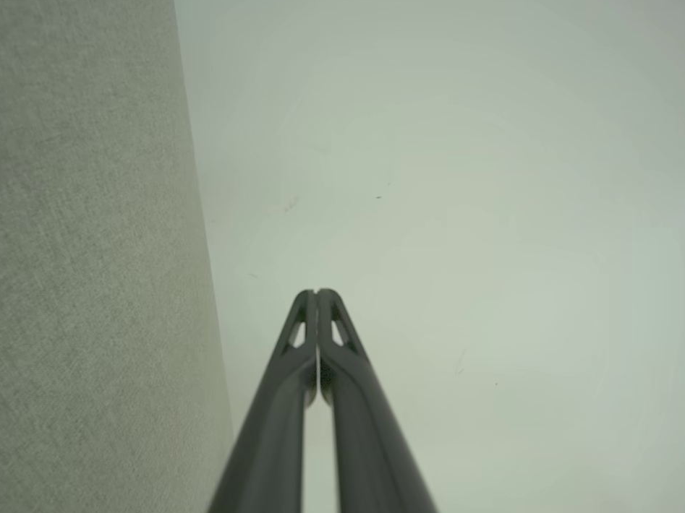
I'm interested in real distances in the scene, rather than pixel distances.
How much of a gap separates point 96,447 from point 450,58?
0.609m

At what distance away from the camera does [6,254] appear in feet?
0.388

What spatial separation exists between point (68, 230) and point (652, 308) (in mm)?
960

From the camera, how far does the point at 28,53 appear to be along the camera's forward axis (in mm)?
123

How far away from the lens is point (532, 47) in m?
0.530

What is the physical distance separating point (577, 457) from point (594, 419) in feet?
0.392

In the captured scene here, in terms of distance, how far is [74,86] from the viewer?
14.9cm

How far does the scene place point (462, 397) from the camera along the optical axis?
0.824m

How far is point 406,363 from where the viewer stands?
779 millimetres

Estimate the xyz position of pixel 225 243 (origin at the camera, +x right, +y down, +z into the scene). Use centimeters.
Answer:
(-22.9, -2.6, 66.9)

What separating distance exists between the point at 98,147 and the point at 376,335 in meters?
0.677

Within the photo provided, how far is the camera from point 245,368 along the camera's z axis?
2.708 ft

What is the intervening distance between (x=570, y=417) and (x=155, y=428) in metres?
0.955

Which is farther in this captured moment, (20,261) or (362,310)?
(362,310)

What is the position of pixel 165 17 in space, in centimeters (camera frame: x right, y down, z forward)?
(-13.7, -18.7, 25.3)

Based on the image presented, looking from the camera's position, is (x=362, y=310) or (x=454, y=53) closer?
(x=454, y=53)

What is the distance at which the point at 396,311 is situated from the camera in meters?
0.747

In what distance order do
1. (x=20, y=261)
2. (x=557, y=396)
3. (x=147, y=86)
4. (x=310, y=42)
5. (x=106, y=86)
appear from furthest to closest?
(x=557, y=396), (x=310, y=42), (x=147, y=86), (x=106, y=86), (x=20, y=261)

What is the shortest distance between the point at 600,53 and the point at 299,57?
443 mm

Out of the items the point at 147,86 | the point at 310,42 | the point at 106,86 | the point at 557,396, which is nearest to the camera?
the point at 106,86

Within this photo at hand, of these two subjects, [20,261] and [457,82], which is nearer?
[20,261]

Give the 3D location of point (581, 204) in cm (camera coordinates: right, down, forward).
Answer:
(40.6, -9.0, 63.8)

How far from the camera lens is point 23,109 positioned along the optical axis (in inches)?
4.82
